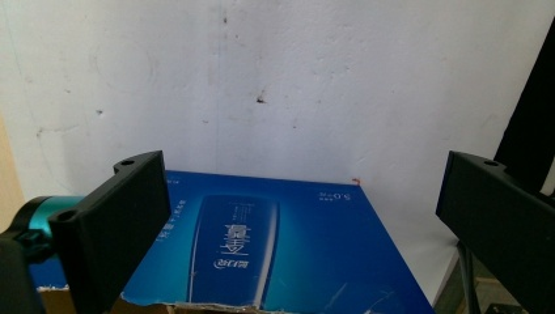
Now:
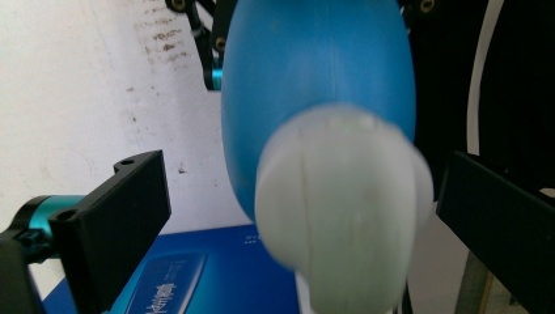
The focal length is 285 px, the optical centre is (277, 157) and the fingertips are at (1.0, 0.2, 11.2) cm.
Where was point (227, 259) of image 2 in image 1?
[305, 211]
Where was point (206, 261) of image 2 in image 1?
[279, 208]
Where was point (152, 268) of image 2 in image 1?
[212, 206]
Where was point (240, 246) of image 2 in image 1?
[314, 201]
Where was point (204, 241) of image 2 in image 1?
[270, 189]
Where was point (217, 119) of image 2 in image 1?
[323, 46]
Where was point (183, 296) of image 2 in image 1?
[265, 240]
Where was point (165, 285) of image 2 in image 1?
[236, 226]
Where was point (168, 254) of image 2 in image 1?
[229, 194]
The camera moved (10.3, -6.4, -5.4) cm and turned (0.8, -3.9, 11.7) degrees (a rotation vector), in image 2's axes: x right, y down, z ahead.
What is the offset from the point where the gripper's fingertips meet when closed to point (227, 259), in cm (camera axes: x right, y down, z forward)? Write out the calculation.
In image 1: (305, 211)
Lens distortion: small
With the camera's turn undone = (305, 211) rotated by (-0.8, 3.9, -11.7) degrees = (336, 207)
Disparity in x = 336 - 227 = 109 px
Pixels from centre = 336 - 277 = 59 px
Depth = (focal length * move right - pixels from centre * move ahead) / disparity = (285 * 10.3 - 59 * (-5.4)) / 109 = (2935.5 - (-318.6)) / 109 = 3254.1 / 109 = 29.9 cm
Right of the camera = (x - centre x) * depth / focal length = (227 - 277) * 29.9 / 285 = -5.2 cm
Down from the camera = (y - centre y) * depth / focal length = (259 - 157) * 29.9 / 285 = 10.7 cm
Offset = (right, down, depth) - fingertips = (-5.2, 10.7, 29.9) - (1.0, 0.2, 11.2) = (-6.2, 10.5, 18.7) cm
Is that point where the fingertips would close? no
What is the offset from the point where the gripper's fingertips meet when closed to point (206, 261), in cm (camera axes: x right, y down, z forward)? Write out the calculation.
In image 1: (279, 208)
Lens distortion: small
With the camera's turn undone = (279, 208) rotated by (-0.8, 3.9, -11.7) degrees = (309, 209)
Disparity in x = 309 - 206 = 103 px
Pixels from centre = 309 - 277 = 32 px
Depth = (focal length * move right - pixels from centre * move ahead) / disparity = (285 * 10.3 - 32 * (-5.4)) / 103 = (2935.5 - (-172.8)) / 103 = 3108.3 / 103 = 30.2 cm
Right of the camera = (x - centre x) * depth / focal length = (206 - 277) * 30.2 / 285 = -7.5 cm
Down from the camera = (y - centre y) * depth / focal length = (261 - 157) * 30.2 / 285 = 11.0 cm
Offset = (right, down, depth) - fingertips = (-7.5, 11.0, 30.2) - (1.0, 0.2, 11.2) = (-8.5, 10.8, 19.0) cm
Is that point where the fingertips would close? no
